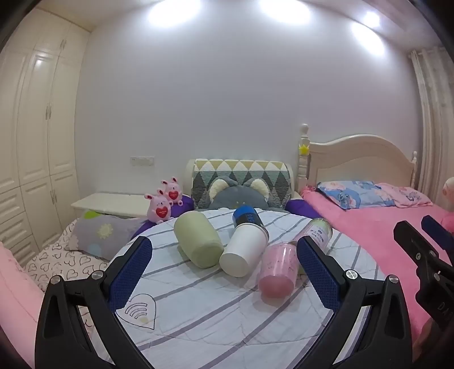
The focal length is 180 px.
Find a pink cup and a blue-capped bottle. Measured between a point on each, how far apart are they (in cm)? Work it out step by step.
Pink cup: at (278, 269), depth ≈ 21.4 cm
Blue-capped bottle: at (247, 215), depth ≈ 37.6 cm
Difference across the image ≈ 5.6 cm
Depth difference = 37.6 − 21.4 = 16.2 cm
Straight-line distance = √(difference across the image² + depth difference²) = √(5.6² + 16.2²) = 17.1 cm
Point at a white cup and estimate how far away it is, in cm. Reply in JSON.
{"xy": [243, 251], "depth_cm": 26.3}
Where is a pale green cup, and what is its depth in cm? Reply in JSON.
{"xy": [197, 240], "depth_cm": 28.4}
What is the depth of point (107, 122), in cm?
126.1
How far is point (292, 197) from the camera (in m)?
1.104
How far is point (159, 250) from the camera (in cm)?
32.8
